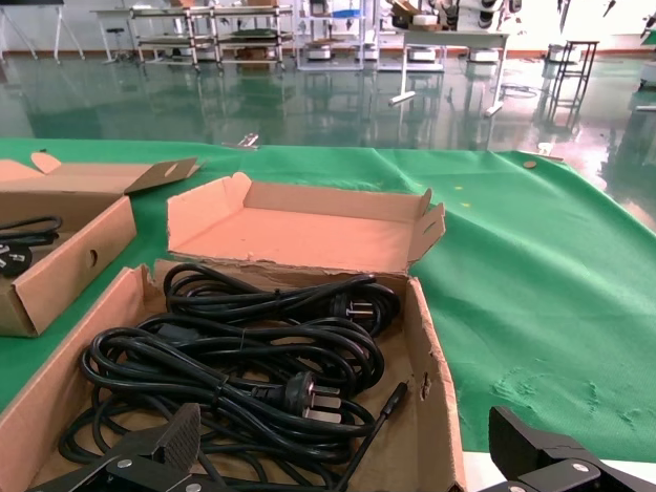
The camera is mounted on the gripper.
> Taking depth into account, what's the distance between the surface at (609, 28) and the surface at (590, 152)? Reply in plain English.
The estimated distance from the surface at (590, 152) to the surface at (609, 28) is 2.27 meters.
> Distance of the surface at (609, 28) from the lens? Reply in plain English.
From the viewpoint of this photo, the surface at (609, 28) is 3.75 meters away.
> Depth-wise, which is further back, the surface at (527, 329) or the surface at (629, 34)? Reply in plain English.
Of the surface at (527, 329) and the surface at (629, 34), the camera is farther from the surface at (629, 34).
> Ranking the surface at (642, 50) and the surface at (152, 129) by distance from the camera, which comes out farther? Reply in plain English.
Of the surface at (642, 50) and the surface at (152, 129), the more remote from the camera is the surface at (642, 50).
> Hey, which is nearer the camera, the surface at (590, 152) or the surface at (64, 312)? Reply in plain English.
Of the surface at (590, 152) and the surface at (64, 312), the lower depth value goes to the surface at (64, 312).
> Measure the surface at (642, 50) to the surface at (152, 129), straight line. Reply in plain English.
The Euclidean distance from the surface at (642, 50) to the surface at (152, 129) measures 4.85 meters.
